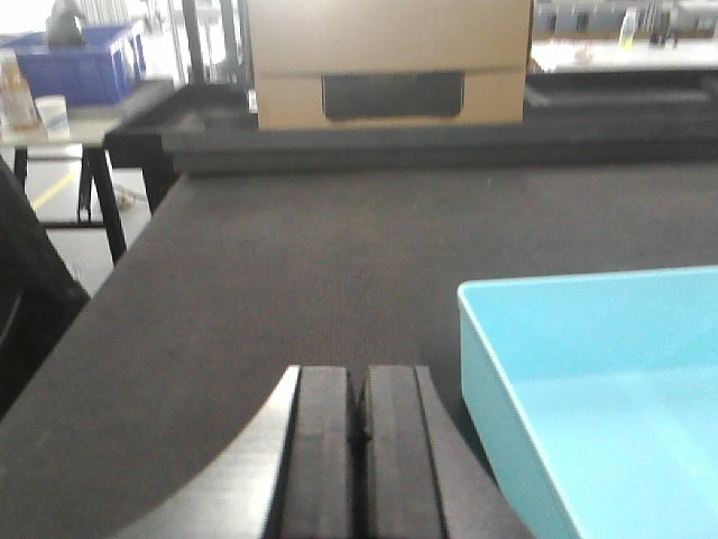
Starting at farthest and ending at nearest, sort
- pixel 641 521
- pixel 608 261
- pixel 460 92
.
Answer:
pixel 460 92
pixel 608 261
pixel 641 521

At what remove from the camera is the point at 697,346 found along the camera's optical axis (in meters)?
0.495

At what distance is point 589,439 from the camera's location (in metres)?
0.437

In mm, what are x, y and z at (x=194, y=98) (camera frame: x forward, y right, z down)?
(1707, -463, -450)

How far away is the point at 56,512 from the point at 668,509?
0.422 metres

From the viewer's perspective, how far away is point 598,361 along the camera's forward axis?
49.1 centimetres

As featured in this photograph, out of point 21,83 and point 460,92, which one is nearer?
point 460,92

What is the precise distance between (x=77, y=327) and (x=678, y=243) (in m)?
0.724

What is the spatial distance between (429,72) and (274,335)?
1.859 feet

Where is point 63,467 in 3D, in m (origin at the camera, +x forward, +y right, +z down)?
(0.428, -0.216, 0.169)

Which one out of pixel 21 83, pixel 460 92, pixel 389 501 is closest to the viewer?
pixel 389 501

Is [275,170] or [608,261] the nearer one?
[608,261]

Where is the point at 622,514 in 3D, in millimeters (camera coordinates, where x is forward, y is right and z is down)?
(381, 187, 182)

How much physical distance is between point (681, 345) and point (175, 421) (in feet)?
1.444

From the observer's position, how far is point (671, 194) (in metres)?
0.855

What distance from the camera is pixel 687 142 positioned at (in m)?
0.962

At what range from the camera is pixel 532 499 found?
1.074ft

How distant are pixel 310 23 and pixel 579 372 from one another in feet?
2.187

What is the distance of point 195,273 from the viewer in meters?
0.687

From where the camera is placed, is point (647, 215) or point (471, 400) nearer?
point (471, 400)

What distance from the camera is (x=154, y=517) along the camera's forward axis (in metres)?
0.068

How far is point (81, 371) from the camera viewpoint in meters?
0.530

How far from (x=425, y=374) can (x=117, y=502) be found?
1.231 ft
